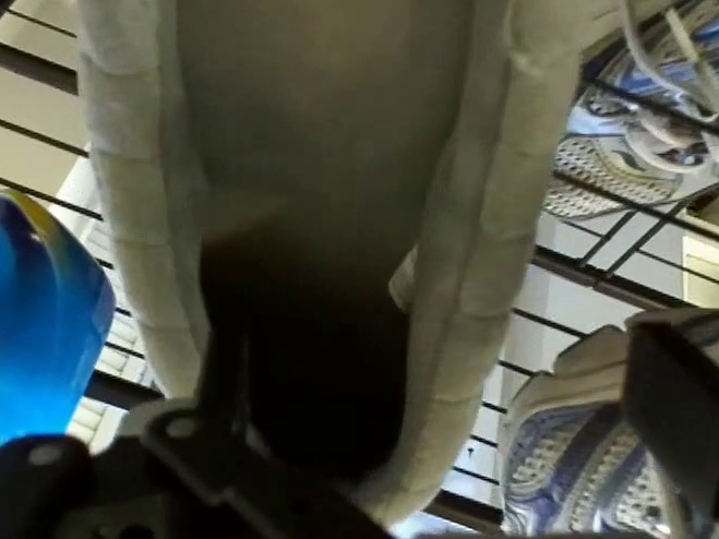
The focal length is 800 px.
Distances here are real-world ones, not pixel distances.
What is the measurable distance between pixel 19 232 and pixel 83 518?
0.548 ft

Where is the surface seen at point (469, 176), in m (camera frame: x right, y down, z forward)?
(0.020, -0.017, 0.146)

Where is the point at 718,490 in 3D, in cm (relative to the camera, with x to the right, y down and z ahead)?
(5.8, 3.6, 13.7)

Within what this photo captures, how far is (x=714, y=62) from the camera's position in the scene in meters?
0.288

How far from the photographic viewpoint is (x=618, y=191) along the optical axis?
1.234 feet

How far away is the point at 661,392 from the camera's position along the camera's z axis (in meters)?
0.154

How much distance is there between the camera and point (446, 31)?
0.144 m

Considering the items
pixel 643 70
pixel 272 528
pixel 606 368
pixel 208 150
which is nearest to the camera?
pixel 272 528

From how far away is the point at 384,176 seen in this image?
0.162 metres

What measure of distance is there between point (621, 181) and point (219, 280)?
246mm

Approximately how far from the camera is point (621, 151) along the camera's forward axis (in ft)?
1.159

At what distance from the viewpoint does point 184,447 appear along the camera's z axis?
0.111 metres

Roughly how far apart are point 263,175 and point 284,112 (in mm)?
15

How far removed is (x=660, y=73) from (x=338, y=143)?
188mm

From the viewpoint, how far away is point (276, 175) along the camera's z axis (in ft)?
0.542

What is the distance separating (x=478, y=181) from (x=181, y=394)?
3.10 inches

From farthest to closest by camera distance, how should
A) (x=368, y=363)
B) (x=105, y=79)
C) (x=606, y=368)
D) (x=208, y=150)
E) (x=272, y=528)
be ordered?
(x=606, y=368), (x=368, y=363), (x=208, y=150), (x=105, y=79), (x=272, y=528)

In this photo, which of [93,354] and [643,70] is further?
[643,70]

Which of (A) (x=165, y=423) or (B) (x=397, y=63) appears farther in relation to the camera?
(B) (x=397, y=63)

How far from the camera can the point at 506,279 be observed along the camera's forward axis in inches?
6.07

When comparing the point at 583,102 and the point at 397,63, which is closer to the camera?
the point at 397,63

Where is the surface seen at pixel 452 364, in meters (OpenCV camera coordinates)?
(0.018, 0.019, 0.163)

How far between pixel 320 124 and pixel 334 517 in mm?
88
